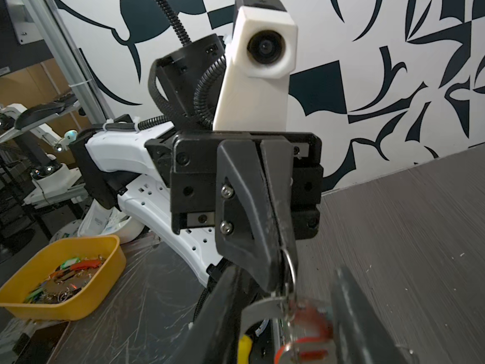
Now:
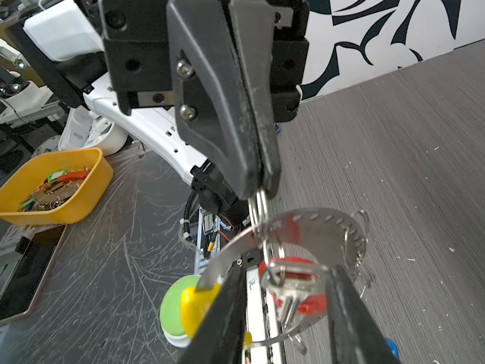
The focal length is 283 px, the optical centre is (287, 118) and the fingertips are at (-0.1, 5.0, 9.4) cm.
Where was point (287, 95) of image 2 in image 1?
[307, 213]
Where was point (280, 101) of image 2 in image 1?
[301, 218]
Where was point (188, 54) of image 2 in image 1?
[231, 179]
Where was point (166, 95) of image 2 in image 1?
[209, 216]
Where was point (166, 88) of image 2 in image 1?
[210, 209]
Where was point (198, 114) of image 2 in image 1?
[234, 228]
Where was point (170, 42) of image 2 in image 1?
[217, 172]
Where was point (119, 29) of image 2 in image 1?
[184, 165]
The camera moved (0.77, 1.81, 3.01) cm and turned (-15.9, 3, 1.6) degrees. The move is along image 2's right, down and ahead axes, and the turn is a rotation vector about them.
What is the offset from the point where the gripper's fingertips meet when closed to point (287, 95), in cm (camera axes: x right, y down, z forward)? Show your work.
In image 1: (307, 213)
Lens distortion: small, but non-square pixels can throw off triangulation
Depth ~ 16.8 cm
Right of the camera ~ 0.0 cm
Down from the camera ~ -1.2 cm
Offset = (right, down, depth) - fingertips = (0.0, -1.2, 16.8) - (-0.1, 5.0, 9.4) = (0.1, -6.2, 7.4) cm
If I closed now, would that point be between the fingertips? no
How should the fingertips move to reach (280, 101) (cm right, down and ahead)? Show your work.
In image 1: (301, 218)
Lens distortion: small, but non-square pixels can throw off triangulation
Depth ~ 16.8 cm
Right of the camera = (x - centre x) * depth / focal length = (280 - 287) * 16.8 / 283 = -0.4 cm
Down from the camera = (y - centre y) * depth / focal length = (101 - 118) * 16.8 / 283 = -1.0 cm
Offset = (right, down, depth) - fingertips = (-0.4, -1.0, 16.8) - (-0.1, 5.0, 9.4) = (-0.3, -6.0, 7.4) cm
If I closed now, would that point be between the fingertips? no
